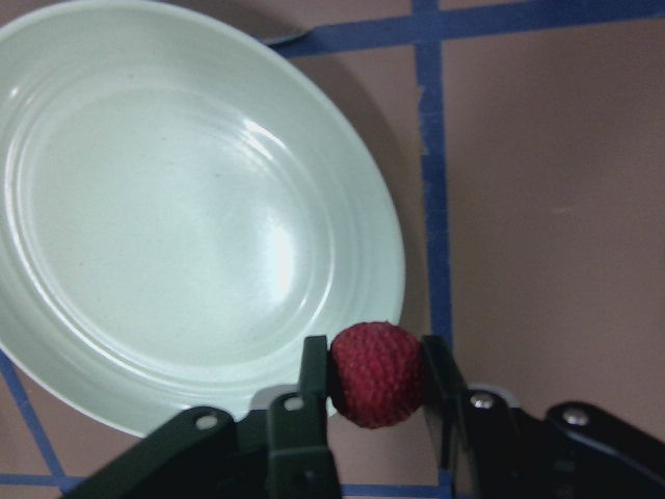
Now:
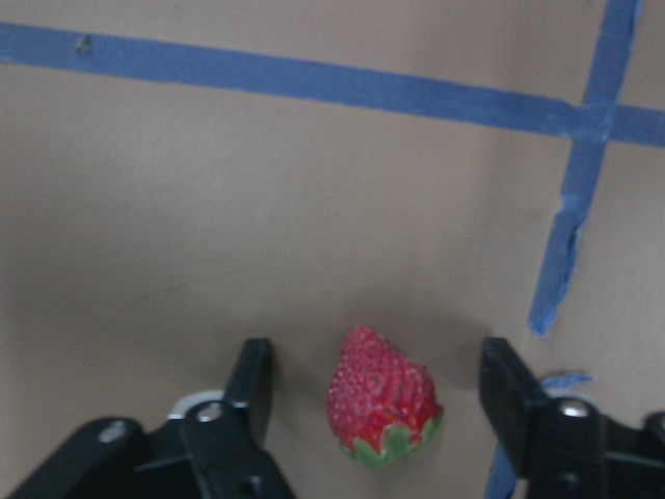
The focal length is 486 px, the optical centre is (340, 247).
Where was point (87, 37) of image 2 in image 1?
out of view
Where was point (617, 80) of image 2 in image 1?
out of view
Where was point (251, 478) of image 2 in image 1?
on the gripper
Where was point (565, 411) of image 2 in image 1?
on the gripper
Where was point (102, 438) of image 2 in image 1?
on the gripper
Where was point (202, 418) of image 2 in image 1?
on the gripper
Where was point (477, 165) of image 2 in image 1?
out of view
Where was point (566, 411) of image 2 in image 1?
on the gripper
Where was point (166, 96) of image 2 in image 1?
out of view
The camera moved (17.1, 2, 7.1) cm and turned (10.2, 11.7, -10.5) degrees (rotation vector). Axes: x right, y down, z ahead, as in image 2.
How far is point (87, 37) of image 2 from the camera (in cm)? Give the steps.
Match in image 1: out of view, so can't triangulate
Depth ≈ 12.5 cm
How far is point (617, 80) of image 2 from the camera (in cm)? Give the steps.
Match in image 1: out of view, so can't triangulate
Depth ≈ 13.1 cm
